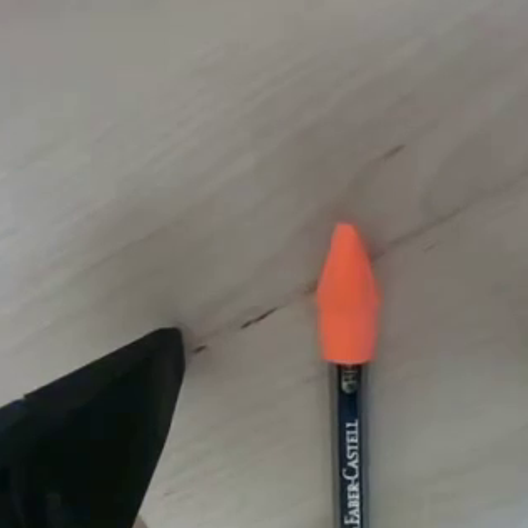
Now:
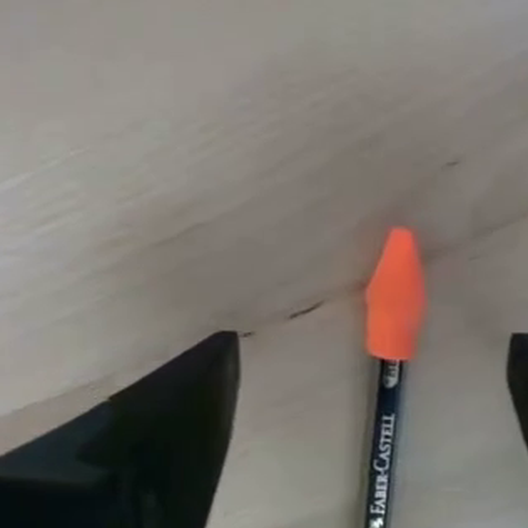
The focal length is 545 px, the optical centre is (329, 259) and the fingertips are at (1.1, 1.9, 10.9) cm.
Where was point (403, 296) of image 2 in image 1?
[353, 297]
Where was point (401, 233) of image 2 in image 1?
[345, 229]
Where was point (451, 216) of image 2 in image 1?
[401, 205]
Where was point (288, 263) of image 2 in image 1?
[234, 270]
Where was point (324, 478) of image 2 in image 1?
[298, 491]
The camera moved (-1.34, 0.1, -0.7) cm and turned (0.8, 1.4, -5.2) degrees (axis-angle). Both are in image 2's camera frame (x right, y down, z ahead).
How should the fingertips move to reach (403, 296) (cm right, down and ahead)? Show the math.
In image 1: (353, 297)
Lens distortion: small
With the camera's turn undone = (353, 297) rotated by (-0.8, -1.4, 5.2) degrees = (336, 306)
Shift in x = 336 − 403 = -67 px
Pixels from centre = 336 − 329 = 7 px
Depth = (focal length × move right − pixels from centre × move ahead) / shift = (545 × (-1.34) − 7 × (-0.7)) / (-67) = (-730.3 − (-4.9)) / (-67) = -725.4 / (-67) = 10.8 cm
Right of the camera = (x − centre x) × depth / focal length = (403 − 329) × 10.8 / 545 = 1.5 cm
Down from the camera = (y − centre y) × depth / focal length = (296 − 259) × 10.8 / 545 = 0.7 cm
From the fingertips = (right, down, depth) − fingertips = (1.5, 0.7, 10.8) − (1.1, 1.9, 10.9) = (0.4, -1.2, -0.1) cm
Would closing now pinch that exact spot? maybe
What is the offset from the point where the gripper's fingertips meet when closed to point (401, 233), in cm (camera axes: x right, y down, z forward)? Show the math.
In image 1: (345, 229)
Lens distortion: small
With the camera's turn undone = (345, 229) rotated by (-0.8, -1.4, 5.2) degrees = (334, 238)
Shift in x = 334 − 401 = -67 px
Pixels from centre = 334 − 329 = 5 px
Depth = (focal length × move right − pixels from centre × move ahead) / shift = (545 × (-1.34) − 5 × (-0.7)) / (-67) = (-730.3 − (-3.5)) / (-67) = -726.8 / (-67) = 10.8 cm
Right of the camera = (x − centre x) × depth / focal length = (401 − 329) × 10.8 / 545 = 1.4 cm
Down from the camera = (y − centre y) × depth / focal length = (233 − 259) × 10.8 / 545 = -0.5 cm
From the fingertips = (right, down, depth) − fingertips = (1.4, -0.5, 10.8) − (1.1, 1.9, 10.9) = (0.3, -2.4, -0.1) cm
Would closing now pinch that exact spot? no
